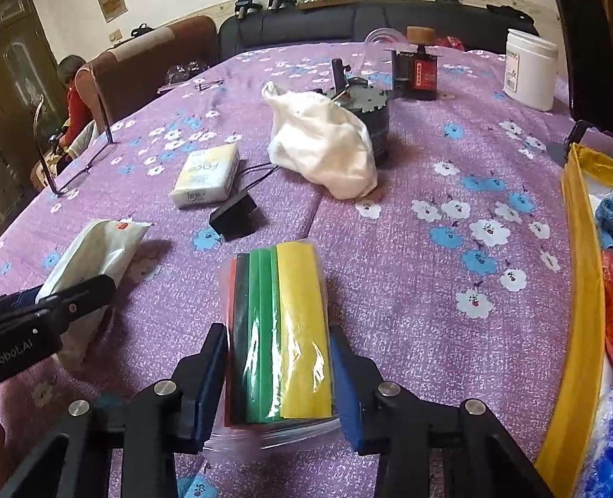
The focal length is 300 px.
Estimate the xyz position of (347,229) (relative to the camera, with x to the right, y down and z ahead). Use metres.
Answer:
(0.026, -0.013, 0.188)

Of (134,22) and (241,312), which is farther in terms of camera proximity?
(134,22)

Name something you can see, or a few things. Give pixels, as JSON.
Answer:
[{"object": "yellow fabric bin", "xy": [577, 258]}]

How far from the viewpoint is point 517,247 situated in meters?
0.157

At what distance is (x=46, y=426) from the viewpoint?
0.100m

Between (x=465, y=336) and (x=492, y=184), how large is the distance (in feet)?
0.441

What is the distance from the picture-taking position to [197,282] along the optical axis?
0.173 m

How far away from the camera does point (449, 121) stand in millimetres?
268

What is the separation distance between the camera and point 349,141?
177 mm

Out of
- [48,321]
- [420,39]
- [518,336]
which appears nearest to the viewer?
[48,321]

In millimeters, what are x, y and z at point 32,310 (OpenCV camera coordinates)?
(-126, 29, 92)

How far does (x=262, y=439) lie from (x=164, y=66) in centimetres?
174.9

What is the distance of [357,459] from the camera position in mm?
99

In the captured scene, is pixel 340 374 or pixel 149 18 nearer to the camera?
pixel 340 374

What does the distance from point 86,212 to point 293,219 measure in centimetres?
23.4

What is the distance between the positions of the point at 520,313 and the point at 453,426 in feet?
0.327

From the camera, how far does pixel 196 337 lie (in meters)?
0.147

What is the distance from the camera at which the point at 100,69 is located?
3.047 feet
